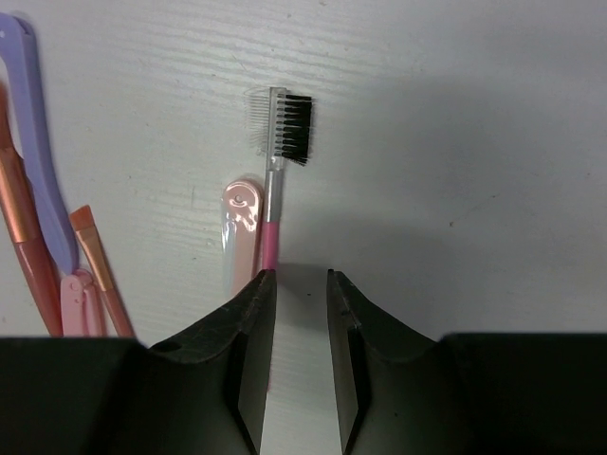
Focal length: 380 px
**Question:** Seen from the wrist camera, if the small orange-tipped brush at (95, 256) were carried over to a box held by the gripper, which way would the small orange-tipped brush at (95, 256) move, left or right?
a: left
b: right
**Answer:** b

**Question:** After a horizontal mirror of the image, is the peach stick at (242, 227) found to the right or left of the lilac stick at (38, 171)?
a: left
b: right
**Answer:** a

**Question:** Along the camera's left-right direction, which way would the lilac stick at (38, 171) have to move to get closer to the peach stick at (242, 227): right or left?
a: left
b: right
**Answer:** b

